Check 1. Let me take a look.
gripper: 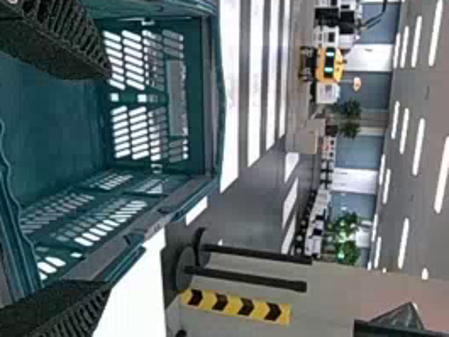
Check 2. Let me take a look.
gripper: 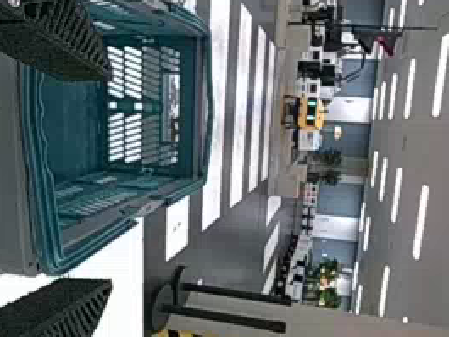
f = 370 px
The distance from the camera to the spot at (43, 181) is 21 centimeters.
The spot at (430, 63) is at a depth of 636 centimeters.
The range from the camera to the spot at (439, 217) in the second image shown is 505 centimeters.
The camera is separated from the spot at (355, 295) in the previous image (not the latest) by 262 centimeters.
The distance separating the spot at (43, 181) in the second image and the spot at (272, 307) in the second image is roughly 309 centimeters.
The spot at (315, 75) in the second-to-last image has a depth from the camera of 669 centimeters.
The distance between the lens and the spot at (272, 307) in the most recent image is 304 centimeters.
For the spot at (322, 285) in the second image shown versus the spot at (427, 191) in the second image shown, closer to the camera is the spot at (427, 191) in the second image shown.
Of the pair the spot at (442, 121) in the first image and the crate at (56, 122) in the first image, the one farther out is the spot at (442, 121) in the first image.
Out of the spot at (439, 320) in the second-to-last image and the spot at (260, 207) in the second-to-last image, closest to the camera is the spot at (439, 320) in the second-to-last image.
